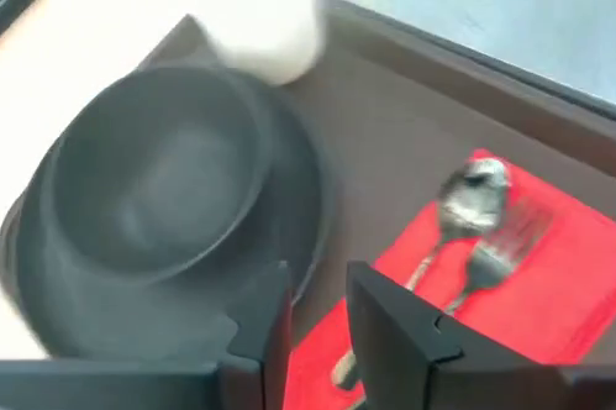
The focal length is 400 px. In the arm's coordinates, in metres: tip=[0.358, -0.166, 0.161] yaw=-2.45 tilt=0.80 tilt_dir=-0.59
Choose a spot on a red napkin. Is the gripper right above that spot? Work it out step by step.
Red napkin: at (546, 314)
Where the gripper would land: (366, 344)
Offset right in the image ≈ 0.102 m
Offset up in the image ≈ 0.013 m
Image right, in the arm's axes = (cos(yaw), sin(yaw)) = (cos(-2.45), sin(-2.45)) = (-0.770, -0.638)
Image up, in the arm's axes = (-sin(yaw), cos(yaw)) = (0.638, -0.770)
Move = offset right * image right + offset up * image up = 0.102 * (-0.770, -0.638) + 0.013 * (0.638, -0.770) = (-0.070, -0.075) m
Goal = tip + move = (0.358, -0.166) + (-0.070, -0.075) = (0.288, -0.241) m
Length of the move = sqrt((-0.070)^2 + (-0.075)^2) = 0.103 m
Lined up (within 0.02 m)? 0.103 >= 0.02, so no
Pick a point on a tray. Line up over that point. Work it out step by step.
Tray: at (404, 103)
Where the gripper would land: (366, 344)
Offset right in the image ≈ 0.043 m
Offset up in the image ≈ 0.171 m
Image right, in the arm's axes = (cos(yaw), sin(yaw)) = (cos(-2.45), sin(-2.45)) = (-0.770, -0.638)
Image up, in the arm's axes = (-sin(yaw), cos(yaw)) = (0.638, -0.770)
Move = offset right * image right + offset up * image up = 0.043 * (-0.770, -0.638) + 0.171 * (0.638, -0.770) = (0.076, -0.159) m
Goal = tip + move = (0.358, -0.166) + (0.076, -0.159) = (0.434, -0.325) m
Length of the move = sqrt(0.076^2 + (-0.159)^2) = 0.176 m
Already lined up (within 0.02 m)? 0.176 >= 0.02, so no
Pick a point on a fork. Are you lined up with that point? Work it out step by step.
Fork: at (500, 252)
Where the gripper would land: (366, 344)
Offset right in the image ≈ 0.085 m
Offset up in the image ≈ 0.051 m
Image right, in the arm's axes = (cos(yaw), sin(yaw)) = (cos(-2.45), sin(-2.45)) = (-0.770, -0.638)
Image up, in the arm's axes = (-sin(yaw), cos(yaw)) = (0.638, -0.770)
Move = offset right * image right + offset up * image up = 0.085 * (-0.770, -0.638) + 0.051 * (0.638, -0.770) = (-0.033, -0.093) m
Goal = tip + move = (0.358, -0.166) + (-0.033, -0.093) = (0.325, -0.259) m
Length of the move = sqrt((-0.033)^2 + (-0.093)^2) = 0.099 m
Lined up (within 0.02 m)? 0.099 >= 0.02, so no
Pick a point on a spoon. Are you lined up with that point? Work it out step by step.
Spoon: at (472, 194)
Where the gripper would land: (366, 344)
Offset right in the image ≈ 0.076 m
Offset up in the image ≈ 0.092 m
Image right, in the arm's axes = (cos(yaw), sin(yaw)) = (cos(-2.45), sin(-2.45)) = (-0.770, -0.638)
Image up, in the arm's axes = (-sin(yaw), cos(yaw)) = (0.638, -0.770)
Move = offset right * image right + offset up * image up = 0.076 * (-0.770, -0.638) + 0.092 * (0.638, -0.770) = (0.000, -0.119) m
Goal = tip + move = (0.358, -0.166) + (0.000, -0.119) = (0.358, -0.285) m
Length of the move = sqrt(0.000^2 + (-0.119)^2) = 0.119 m
Lined up (within 0.02 m)? 0.119 >= 0.02, so no
